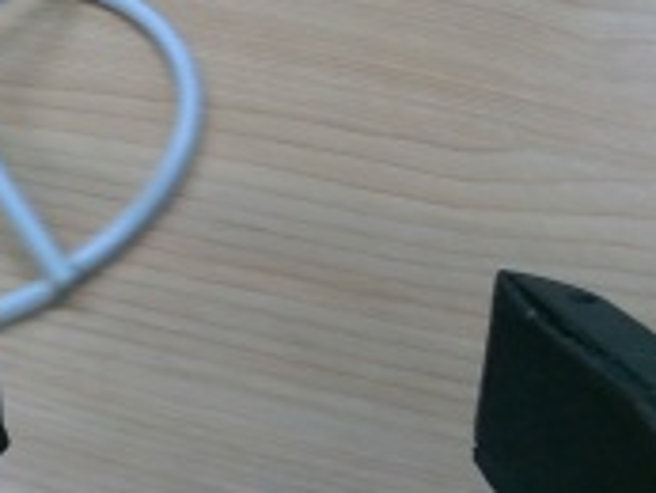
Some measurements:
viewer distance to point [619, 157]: 205mm
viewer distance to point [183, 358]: 161mm
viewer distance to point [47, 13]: 231mm
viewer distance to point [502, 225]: 189mm
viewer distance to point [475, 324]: 172mm
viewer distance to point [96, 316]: 166mm
